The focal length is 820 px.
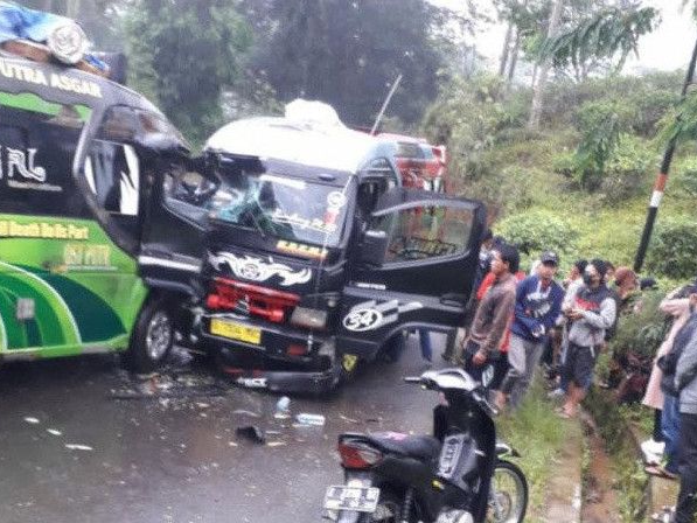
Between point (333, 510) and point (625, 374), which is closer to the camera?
point (333, 510)

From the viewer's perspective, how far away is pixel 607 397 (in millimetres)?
8988

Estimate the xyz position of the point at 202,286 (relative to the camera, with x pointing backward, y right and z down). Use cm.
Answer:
(-825, -146, 25)

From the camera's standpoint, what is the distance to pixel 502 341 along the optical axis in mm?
7273

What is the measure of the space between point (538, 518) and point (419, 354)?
18.0 ft

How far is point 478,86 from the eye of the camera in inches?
952

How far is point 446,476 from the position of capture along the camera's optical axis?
468cm

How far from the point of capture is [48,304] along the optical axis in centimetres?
689

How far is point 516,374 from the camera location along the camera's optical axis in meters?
7.72

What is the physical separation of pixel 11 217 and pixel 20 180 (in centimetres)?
31

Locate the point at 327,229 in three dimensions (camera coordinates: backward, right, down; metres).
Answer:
(-8.15, -0.21, -0.32)

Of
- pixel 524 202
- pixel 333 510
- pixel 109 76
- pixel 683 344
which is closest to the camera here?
pixel 333 510

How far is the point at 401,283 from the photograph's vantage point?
831 centimetres

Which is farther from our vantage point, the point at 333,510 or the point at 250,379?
the point at 250,379

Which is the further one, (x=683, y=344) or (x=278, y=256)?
(x=278, y=256)

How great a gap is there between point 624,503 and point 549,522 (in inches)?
51.0

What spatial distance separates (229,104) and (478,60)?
13.7 meters

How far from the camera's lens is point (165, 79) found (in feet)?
74.7

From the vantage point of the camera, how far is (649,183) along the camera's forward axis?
17462 millimetres

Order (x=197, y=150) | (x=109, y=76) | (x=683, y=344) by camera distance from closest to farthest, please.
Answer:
(x=683, y=344) < (x=109, y=76) < (x=197, y=150)

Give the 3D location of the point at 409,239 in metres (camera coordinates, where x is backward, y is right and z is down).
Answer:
(-8.90, 0.66, -0.23)

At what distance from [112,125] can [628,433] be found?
18.4ft

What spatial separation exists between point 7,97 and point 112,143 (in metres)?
1.20
